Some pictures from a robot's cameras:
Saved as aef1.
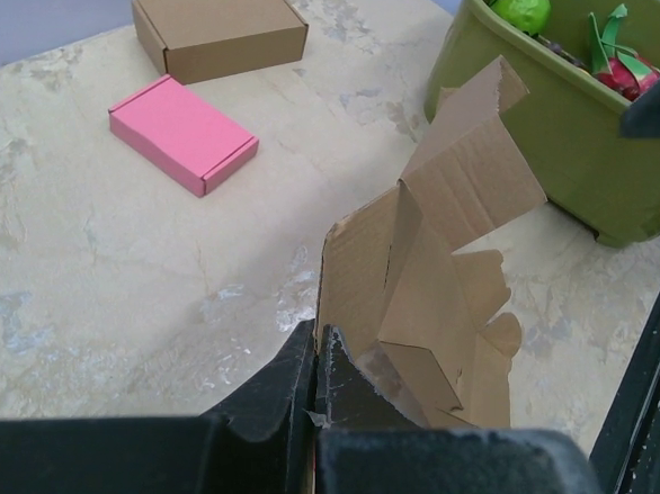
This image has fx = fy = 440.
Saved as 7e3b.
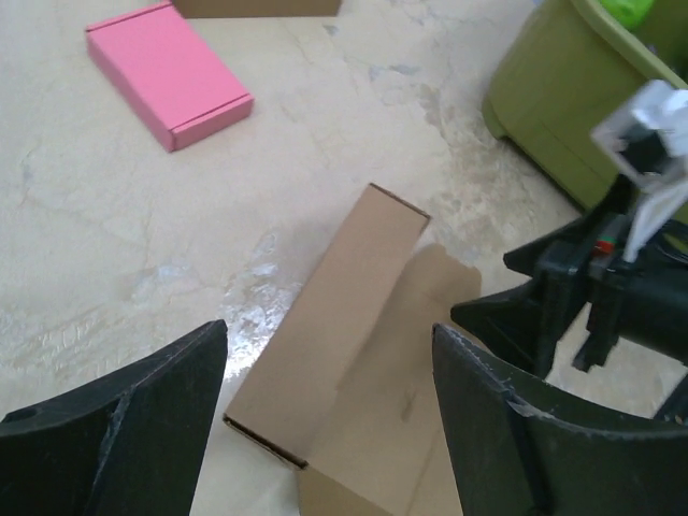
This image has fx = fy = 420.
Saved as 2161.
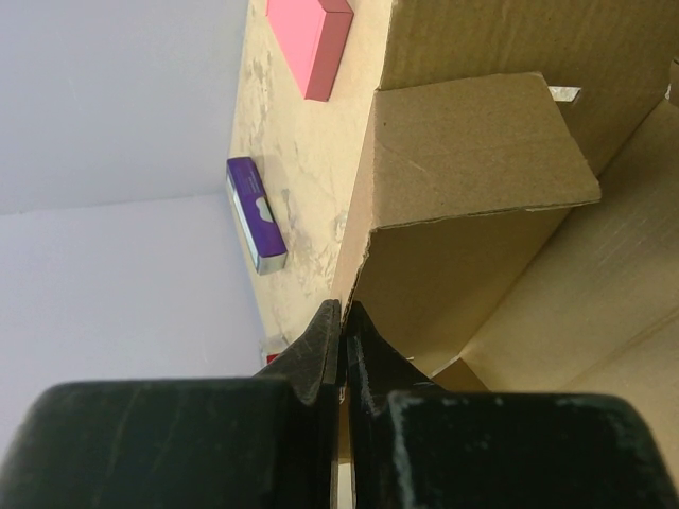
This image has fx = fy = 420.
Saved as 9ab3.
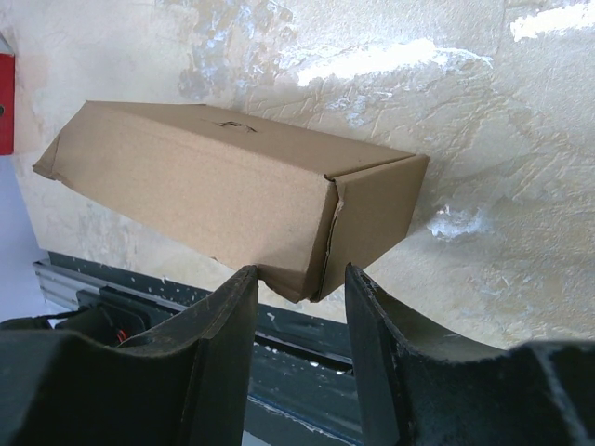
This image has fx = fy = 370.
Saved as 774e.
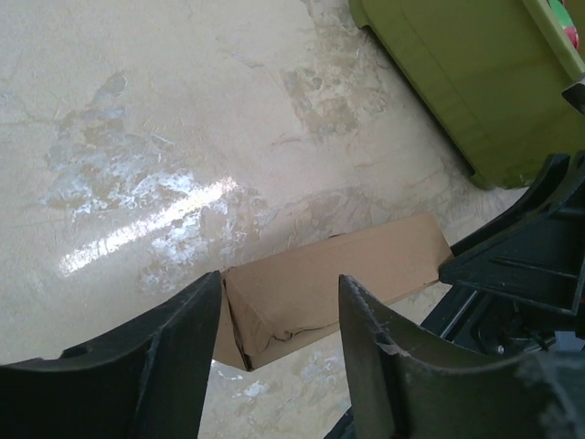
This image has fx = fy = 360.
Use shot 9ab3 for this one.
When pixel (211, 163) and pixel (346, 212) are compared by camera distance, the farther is pixel (211, 163).
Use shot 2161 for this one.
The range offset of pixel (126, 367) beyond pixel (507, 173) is 652mm.
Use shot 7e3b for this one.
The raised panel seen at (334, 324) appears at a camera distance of 251mm.
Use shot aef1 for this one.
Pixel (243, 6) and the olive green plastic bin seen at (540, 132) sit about 381mm from each other.
